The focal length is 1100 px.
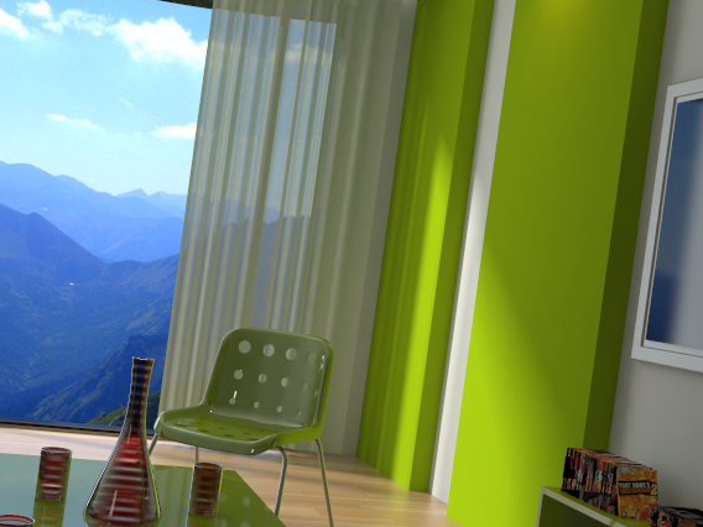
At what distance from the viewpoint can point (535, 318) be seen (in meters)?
4.27

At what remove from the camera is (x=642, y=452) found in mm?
3607

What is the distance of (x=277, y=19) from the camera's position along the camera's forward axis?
5854mm

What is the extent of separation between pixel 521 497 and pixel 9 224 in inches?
338

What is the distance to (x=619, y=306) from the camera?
12.5ft

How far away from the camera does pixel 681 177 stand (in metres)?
3.56

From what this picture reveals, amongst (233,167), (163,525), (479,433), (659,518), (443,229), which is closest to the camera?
(163,525)

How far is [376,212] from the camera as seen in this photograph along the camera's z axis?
20.2 feet

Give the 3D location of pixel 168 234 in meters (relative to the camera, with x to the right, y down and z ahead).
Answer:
(-1.96, -0.31, 11.87)

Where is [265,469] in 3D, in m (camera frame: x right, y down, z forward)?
(-0.42, 1.01, 5.39)

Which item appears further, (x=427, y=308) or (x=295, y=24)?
(x=295, y=24)

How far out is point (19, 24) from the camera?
453 inches

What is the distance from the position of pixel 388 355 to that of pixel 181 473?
273 centimetres

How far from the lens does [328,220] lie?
234 inches

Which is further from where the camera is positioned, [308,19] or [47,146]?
[47,146]

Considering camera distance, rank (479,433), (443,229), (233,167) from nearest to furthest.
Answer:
(479,433)
(443,229)
(233,167)

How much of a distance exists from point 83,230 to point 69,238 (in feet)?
0.53

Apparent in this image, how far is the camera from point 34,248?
11617mm

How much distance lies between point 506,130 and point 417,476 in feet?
5.73

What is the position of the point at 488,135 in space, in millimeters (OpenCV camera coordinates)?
(652, -610, 5229)

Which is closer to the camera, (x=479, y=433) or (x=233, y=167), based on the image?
(x=479, y=433)

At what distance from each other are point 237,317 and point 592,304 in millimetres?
2458

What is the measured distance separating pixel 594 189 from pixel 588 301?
41cm
